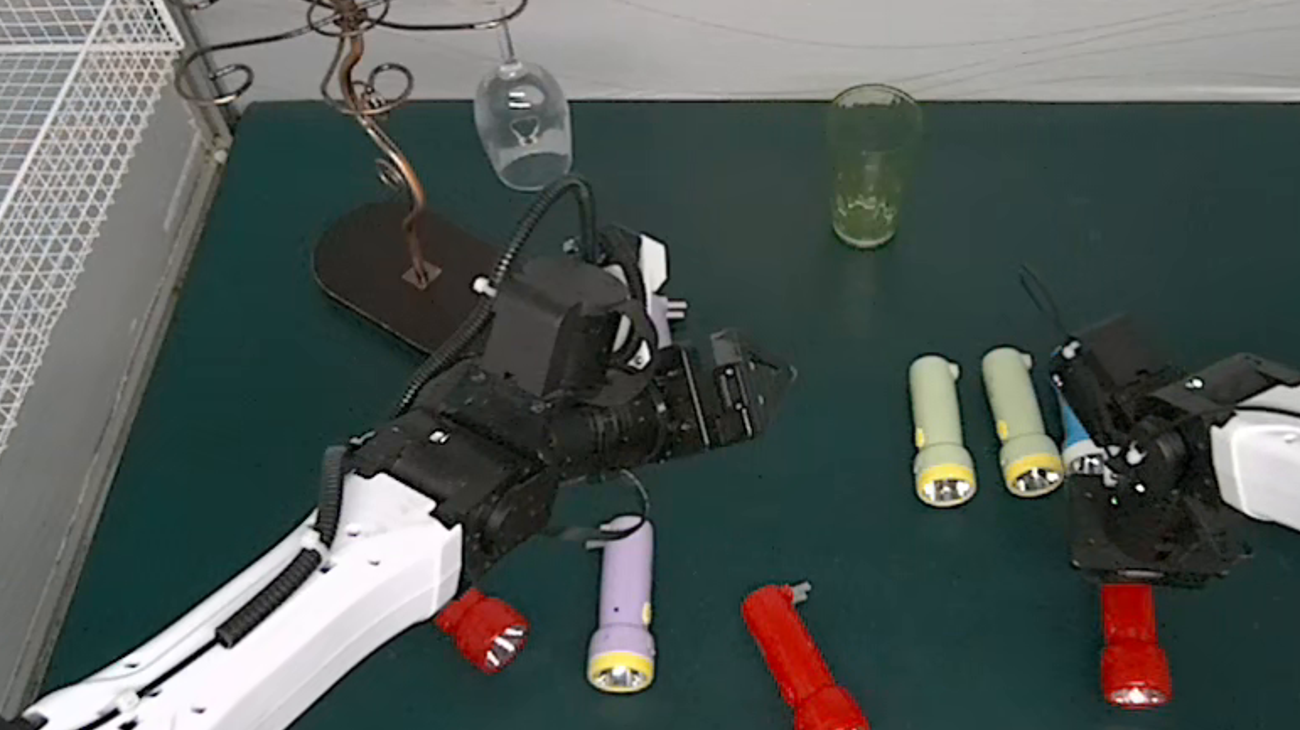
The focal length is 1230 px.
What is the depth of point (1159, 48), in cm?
122.5
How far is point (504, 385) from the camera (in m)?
0.629
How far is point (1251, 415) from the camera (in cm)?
63.8
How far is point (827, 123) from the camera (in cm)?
104.9
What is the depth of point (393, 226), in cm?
102.5
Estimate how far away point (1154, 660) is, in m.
0.845
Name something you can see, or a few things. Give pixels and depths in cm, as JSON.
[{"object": "green glass tumbler", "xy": [874, 130], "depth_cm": 107.0}, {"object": "metal wine glass rack", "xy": [346, 12], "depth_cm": 85.9}, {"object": "clear wine glass", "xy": [526, 110], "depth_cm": 91.5}]
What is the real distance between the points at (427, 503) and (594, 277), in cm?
15.4
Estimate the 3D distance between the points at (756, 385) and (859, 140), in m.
0.351
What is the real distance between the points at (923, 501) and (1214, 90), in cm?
54.6
